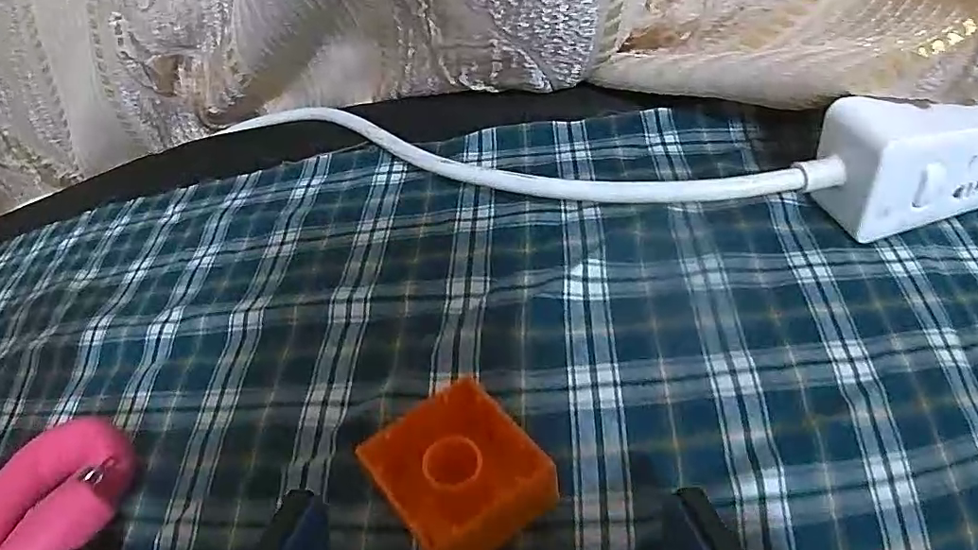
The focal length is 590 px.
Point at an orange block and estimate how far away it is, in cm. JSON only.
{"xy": [459, 475], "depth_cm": 11.9}
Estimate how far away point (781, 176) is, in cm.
16.8
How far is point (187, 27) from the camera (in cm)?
22.3
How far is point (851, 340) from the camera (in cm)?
15.0
